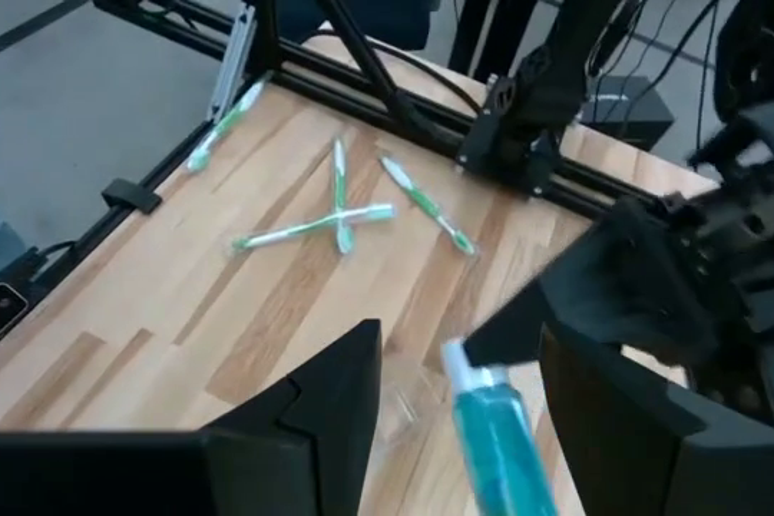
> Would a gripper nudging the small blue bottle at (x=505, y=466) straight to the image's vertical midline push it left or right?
left
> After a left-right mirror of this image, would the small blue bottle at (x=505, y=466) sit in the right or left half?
left
